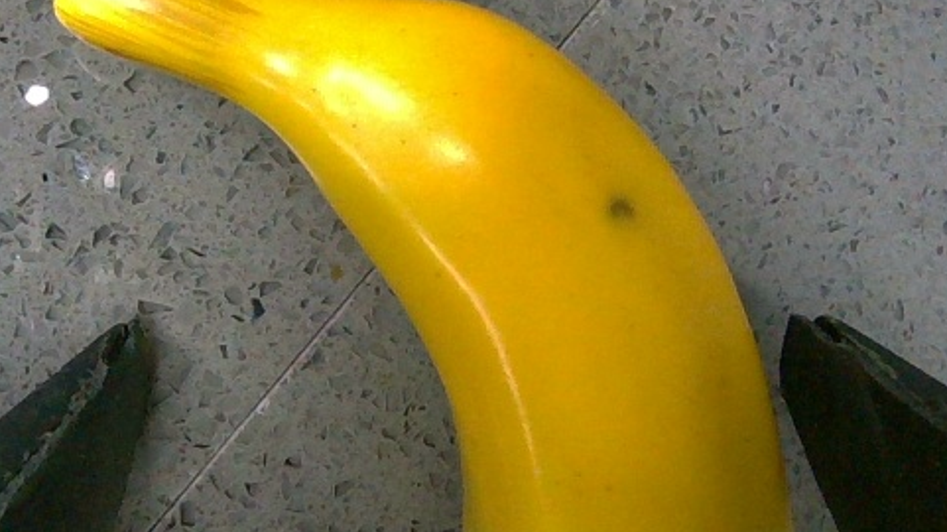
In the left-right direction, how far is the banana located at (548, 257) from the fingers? right: 0.4 inches
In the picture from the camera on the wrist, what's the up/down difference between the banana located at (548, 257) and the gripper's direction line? up: 0.7 inches
